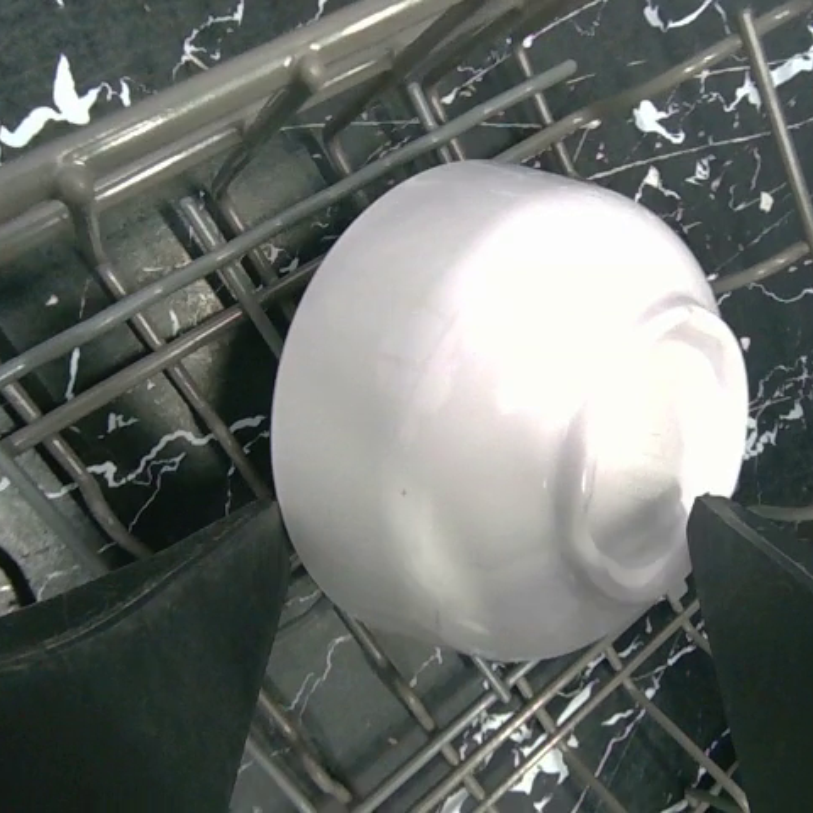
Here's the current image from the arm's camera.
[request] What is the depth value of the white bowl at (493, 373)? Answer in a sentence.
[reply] I'd estimate 4.8 inches.
